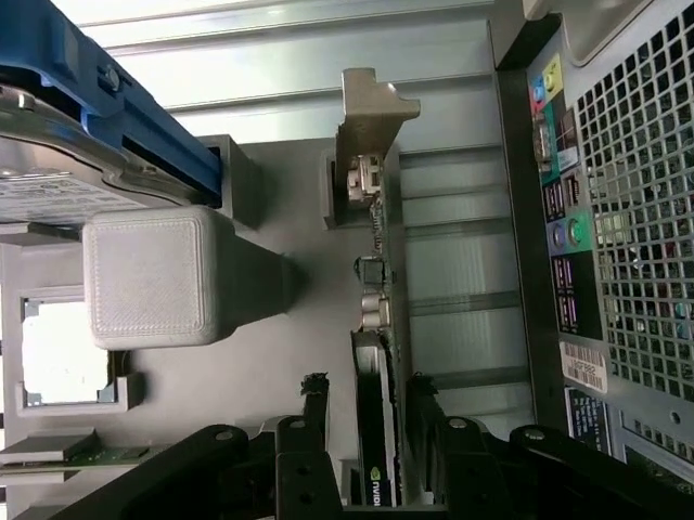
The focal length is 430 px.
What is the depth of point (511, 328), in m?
0.222
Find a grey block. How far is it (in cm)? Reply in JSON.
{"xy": [153, 276], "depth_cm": 8.4}
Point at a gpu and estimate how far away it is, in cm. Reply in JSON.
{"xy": [376, 434], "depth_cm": 14.5}
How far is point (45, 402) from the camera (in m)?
0.210
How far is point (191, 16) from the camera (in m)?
0.240
